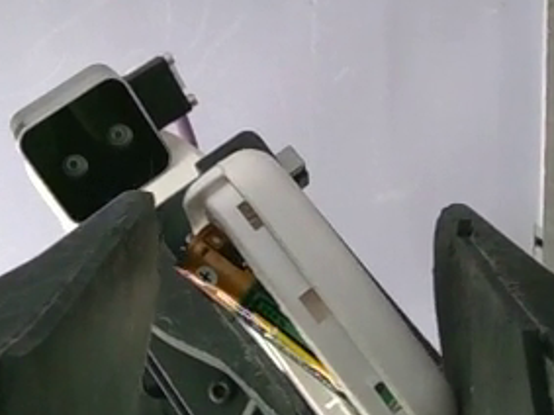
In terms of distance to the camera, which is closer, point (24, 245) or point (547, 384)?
point (547, 384)

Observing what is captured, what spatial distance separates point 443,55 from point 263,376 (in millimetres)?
570

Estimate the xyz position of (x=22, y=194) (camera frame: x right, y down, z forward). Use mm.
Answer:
(-206, -12, 697)

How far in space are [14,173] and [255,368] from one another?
1.746ft

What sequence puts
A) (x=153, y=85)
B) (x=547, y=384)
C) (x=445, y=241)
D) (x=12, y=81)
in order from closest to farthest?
(x=547, y=384) → (x=445, y=241) → (x=153, y=85) → (x=12, y=81)

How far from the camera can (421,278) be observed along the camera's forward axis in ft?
2.585

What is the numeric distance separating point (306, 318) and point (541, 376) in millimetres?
55

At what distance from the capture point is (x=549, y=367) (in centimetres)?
7.6

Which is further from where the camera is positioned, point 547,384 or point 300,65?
point 300,65

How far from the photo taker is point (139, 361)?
126mm

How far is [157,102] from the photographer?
303mm

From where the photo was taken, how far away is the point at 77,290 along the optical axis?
9.7 centimetres

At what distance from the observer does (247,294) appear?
14.1 cm

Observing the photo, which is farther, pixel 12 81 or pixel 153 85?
pixel 12 81

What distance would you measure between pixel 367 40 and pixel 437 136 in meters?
0.109

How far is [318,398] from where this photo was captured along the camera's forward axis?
14.2cm

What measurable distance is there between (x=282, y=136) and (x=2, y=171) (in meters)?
0.230

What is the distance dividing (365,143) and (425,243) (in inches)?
4.46

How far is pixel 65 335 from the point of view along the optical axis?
0.290ft

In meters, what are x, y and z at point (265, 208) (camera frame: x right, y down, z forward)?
(-0.002, 0.000, 0.130)

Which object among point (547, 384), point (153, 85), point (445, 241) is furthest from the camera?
point (153, 85)

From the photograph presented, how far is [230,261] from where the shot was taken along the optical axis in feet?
0.465

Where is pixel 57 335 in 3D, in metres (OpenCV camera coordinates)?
(-0.022, 0.012, 0.086)
